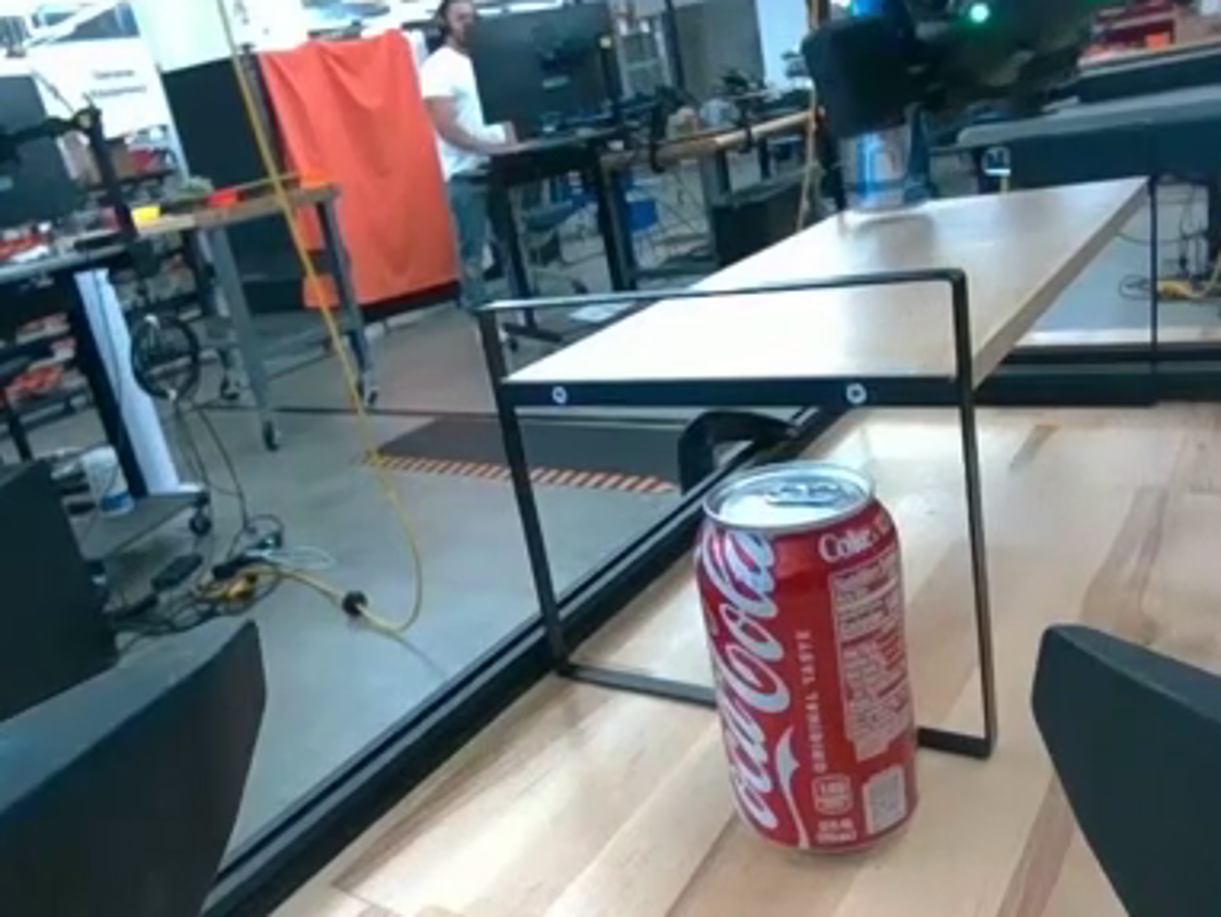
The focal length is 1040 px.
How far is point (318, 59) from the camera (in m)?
4.78
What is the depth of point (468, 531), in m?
3.05
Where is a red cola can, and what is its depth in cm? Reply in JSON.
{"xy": [800, 576], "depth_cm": 31.0}
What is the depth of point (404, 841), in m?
0.41
